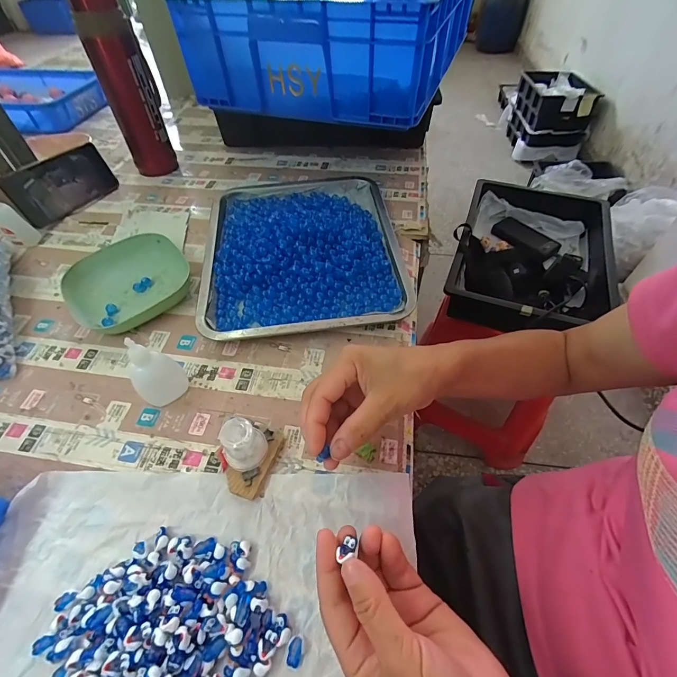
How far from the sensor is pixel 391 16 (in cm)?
44.5

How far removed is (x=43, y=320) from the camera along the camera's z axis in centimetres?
45.3

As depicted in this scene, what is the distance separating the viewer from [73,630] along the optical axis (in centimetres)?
26.1

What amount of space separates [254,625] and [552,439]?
1.101m

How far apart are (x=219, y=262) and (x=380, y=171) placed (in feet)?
1.186

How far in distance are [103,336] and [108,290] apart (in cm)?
7.6

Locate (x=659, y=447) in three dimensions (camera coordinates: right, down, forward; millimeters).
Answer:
(216, 73, 241)

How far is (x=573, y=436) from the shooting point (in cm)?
107.9

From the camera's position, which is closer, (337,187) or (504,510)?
(504,510)

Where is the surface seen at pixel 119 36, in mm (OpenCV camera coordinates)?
(-324, -446, 531)

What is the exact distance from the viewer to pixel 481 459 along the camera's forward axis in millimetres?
1027

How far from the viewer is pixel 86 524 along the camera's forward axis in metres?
0.311

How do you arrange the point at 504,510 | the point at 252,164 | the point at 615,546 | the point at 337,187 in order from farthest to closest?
the point at 252,164
the point at 337,187
the point at 504,510
the point at 615,546

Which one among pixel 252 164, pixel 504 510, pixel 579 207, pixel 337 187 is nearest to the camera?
pixel 504 510

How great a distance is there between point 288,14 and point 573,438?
1221mm

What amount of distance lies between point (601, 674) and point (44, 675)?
402mm

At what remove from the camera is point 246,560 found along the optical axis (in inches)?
11.22

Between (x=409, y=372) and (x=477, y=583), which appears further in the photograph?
(x=477, y=583)

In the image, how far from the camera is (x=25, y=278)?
49.6cm

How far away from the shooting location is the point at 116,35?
52.8 cm

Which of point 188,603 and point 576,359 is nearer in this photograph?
point 188,603

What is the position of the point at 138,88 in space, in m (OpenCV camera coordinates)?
(-0.321, -0.400, 0.576)

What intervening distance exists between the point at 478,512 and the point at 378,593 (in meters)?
0.219
